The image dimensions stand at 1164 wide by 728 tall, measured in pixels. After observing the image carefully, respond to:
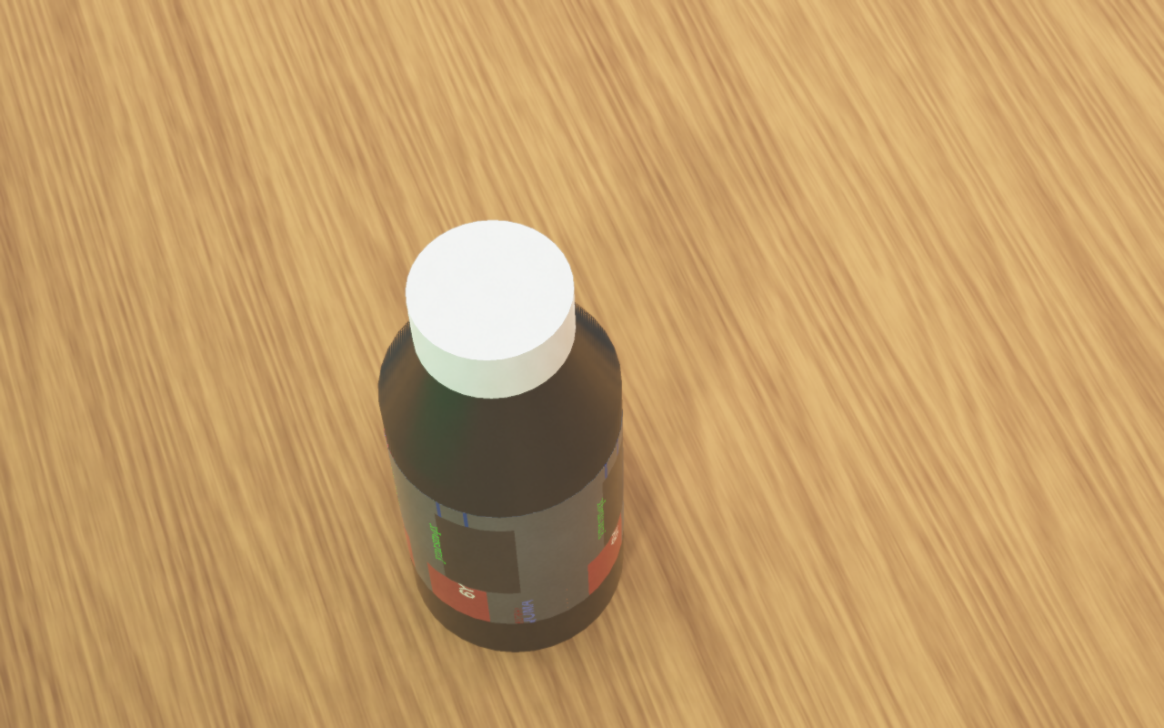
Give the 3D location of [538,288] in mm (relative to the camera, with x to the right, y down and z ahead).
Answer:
(-8, -13, 367)

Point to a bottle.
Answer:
(506, 440)

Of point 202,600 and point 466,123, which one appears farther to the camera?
point 466,123

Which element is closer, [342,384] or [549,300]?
[549,300]

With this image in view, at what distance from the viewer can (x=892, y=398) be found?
18.78 inches

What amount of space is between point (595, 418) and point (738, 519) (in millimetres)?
86

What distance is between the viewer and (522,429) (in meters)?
0.376

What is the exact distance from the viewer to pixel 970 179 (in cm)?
50.9

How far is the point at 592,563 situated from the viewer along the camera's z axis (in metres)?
0.425

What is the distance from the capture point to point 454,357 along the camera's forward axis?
361 mm

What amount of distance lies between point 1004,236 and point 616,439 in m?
0.147

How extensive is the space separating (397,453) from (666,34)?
186 millimetres

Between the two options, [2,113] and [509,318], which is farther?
[2,113]

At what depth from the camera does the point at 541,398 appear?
0.375 m

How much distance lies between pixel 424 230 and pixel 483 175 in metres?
0.022

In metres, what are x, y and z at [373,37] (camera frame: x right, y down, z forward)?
(-0.055, -0.085, 0.538)

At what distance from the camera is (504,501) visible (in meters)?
0.386

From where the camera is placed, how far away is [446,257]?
0.371m
